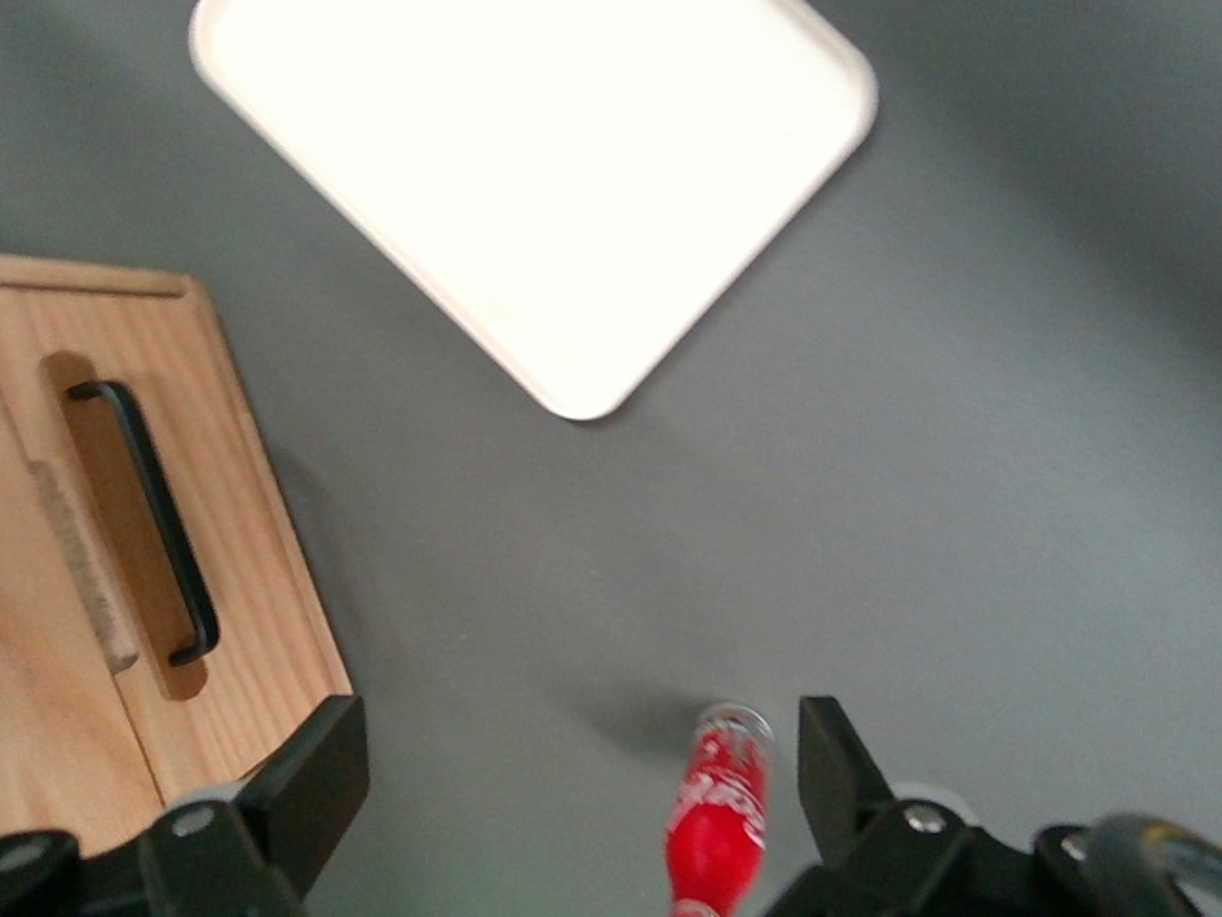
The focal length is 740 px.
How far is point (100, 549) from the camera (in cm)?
40.4
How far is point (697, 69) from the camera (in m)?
0.426
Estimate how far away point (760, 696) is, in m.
0.490
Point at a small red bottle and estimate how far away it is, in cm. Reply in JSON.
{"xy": [720, 820], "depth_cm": 38.6}
